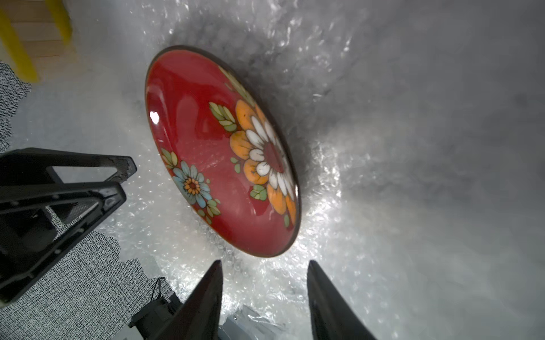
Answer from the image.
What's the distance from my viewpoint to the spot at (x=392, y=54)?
about 7.1 centimeters
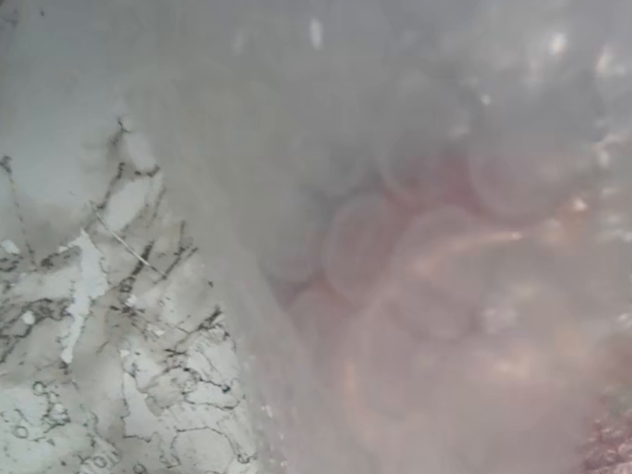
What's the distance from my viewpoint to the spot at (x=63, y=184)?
about 17.3 centimeters
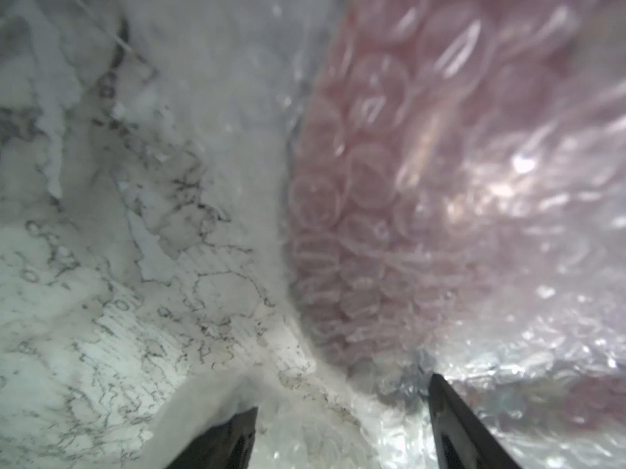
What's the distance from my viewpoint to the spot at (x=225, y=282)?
about 9.3 centimeters
